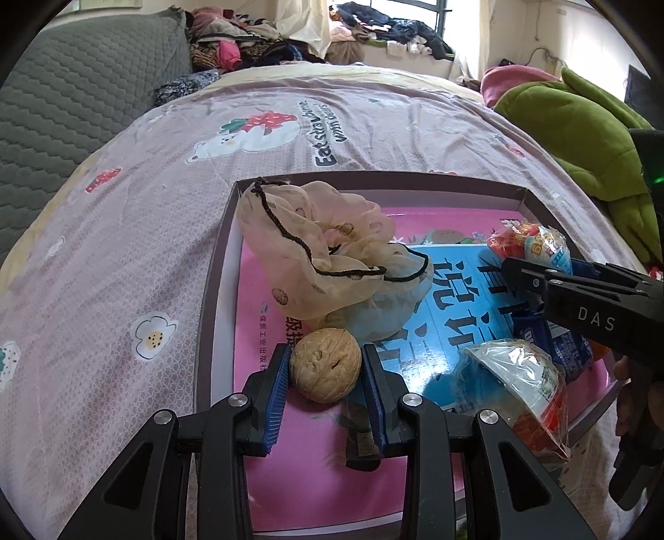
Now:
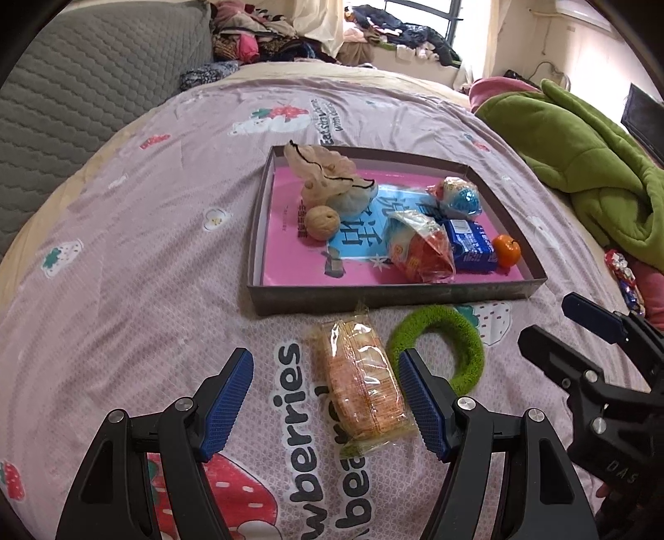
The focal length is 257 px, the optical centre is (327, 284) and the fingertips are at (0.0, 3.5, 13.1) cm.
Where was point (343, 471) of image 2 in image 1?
out of view
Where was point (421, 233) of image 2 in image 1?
[535, 411]
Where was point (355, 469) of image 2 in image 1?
out of view
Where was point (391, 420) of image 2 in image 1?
out of view
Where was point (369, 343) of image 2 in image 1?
out of view
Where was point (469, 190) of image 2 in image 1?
[561, 253]
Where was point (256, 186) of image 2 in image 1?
[208, 266]
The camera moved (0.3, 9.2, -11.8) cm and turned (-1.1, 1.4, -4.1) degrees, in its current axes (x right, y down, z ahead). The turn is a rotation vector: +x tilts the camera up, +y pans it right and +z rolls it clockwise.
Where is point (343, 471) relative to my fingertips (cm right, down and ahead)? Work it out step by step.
Same point in image 1: out of view, so can't triangulate
Estimated depth ≈ 12.8 cm
Right of the camera ≈ 1.0 cm
Down from the camera ≈ 11.5 cm
From the fingertips = (right, down, depth) - fingertips = (1.0, 11.5, 12.8) - (0.0, 3.5, 13.1) = (1.0, 8.0, -0.3) cm
If I closed now, would that point be between the fingertips? no
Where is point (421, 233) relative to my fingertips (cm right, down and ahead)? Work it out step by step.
Same point in image 1: (535, 411)
Lens distortion: too large to triangulate
Estimated depth ≈ 18.4 cm
Right of the camera ≈ 7.1 cm
Down from the camera ≈ -3.9 cm
From the fingertips = (right, down, depth) - fingertips = (7.1, -3.9, 18.4) - (0.0, 3.5, 13.1) = (7.1, -7.4, 5.3) cm
If I closed now, would that point be between the fingertips? no
